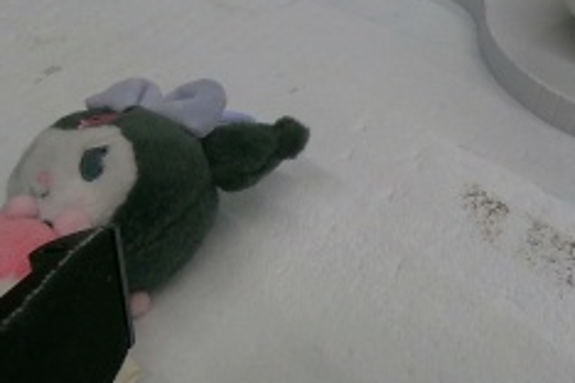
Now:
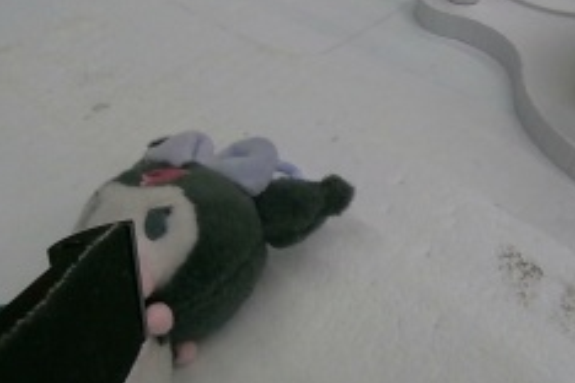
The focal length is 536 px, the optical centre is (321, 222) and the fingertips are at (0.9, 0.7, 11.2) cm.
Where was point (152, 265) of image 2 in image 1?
[89, 206]
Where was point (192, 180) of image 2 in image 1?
[132, 120]
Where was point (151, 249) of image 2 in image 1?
[87, 190]
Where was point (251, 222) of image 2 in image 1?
[198, 163]
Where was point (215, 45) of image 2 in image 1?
[170, 4]
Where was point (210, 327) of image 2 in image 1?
[160, 276]
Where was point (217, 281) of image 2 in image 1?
[161, 223]
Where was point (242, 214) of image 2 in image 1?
[186, 155]
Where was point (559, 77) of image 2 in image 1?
[525, 19]
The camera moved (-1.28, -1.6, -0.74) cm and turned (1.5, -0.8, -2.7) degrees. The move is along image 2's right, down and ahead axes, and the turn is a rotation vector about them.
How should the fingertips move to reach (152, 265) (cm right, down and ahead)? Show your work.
Same point in image 1: (89, 206)
Lens distortion: small
Without the rotation = (89, 206) rotated by (-1.5, 0.8, 2.7) degrees = (99, 209)
Disparity in y = 209 - 265 = -56 px
Pixels from centre = 209 - 222 = -13 px
Depth = (focal length * move down - pixels from centre * move ahead) / disparity = (536 * (-1.6) - (-13) * (-0.74)) / (-56) = (-857.6 - 9.62) / (-56) = -867.22 / (-56) = 15.5 cm
Right of the camera = (x - centre x) * depth / focal length = (152 - 321) * 15.5 / 536 = -4.9 cm
Down from the camera = (y - centre y) * depth / focal length = (265 - 222) * 15.5 / 536 = 1.2 cm
Offset = (right, down, depth) - fingertips = (-4.9, 1.2, 15.5) - (0.9, 0.7, 11.2) = (-5.8, 0.5, 4.3) cm
Would the fingertips close on that exact spot? no
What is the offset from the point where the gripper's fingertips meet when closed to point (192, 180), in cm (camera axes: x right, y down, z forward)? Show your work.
Same point in image 1: (132, 120)
Lens distortion: small
Without the rotation = (132, 120) rotated by (-1.5, 0.8, 2.7) degrees = (146, 126)
Disparity in y = 126 - 180 = -54 px
Pixels from centre = 126 - 222 = -96 px
Depth = (focal length * move down - pixels from centre * move ahead) / disparity = (536 * (-1.6) - (-96) * (-0.74)) / (-54) = (-857.6 - 71.04) / (-54) = -928.64 / (-54) = 17.2 cm
Right of the camera = (x - centre x) * depth / focal length = (192 - 321) * 17.2 / 536 = -4.1 cm
Down from the camera = (y - centre y) * depth / focal length = (180 - 222) * 17.2 / 536 = -1.3 cm
Offset = (right, down, depth) - fingertips = (-4.1, -1.3, 17.2) - (0.9, 0.7, 11.2) = (-5.0, -2.0, 6.0) cm
Would the fingertips close on that exact spot? no
